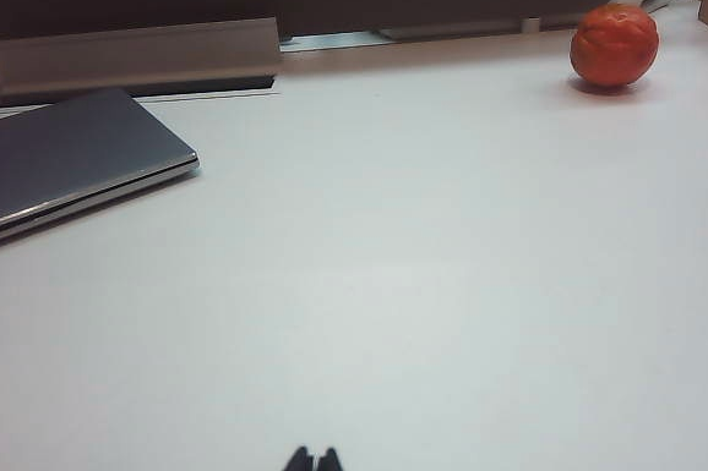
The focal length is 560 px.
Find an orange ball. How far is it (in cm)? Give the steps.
Location: (616, 39)
Edges: (573, 40), (655, 50)
Size in the image = sqrt((655 - 573)^2 + (50 - 40)^2) = 83 px
Physical size: about 7.3 cm
Depth = focal length * physical size / size in the image = 560 * 7.3 / 83 = 49.3 cm
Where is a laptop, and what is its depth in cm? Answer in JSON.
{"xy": [50, 162], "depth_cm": 46.4}
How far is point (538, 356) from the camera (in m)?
0.278
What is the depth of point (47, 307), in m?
0.340
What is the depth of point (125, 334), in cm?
31.5
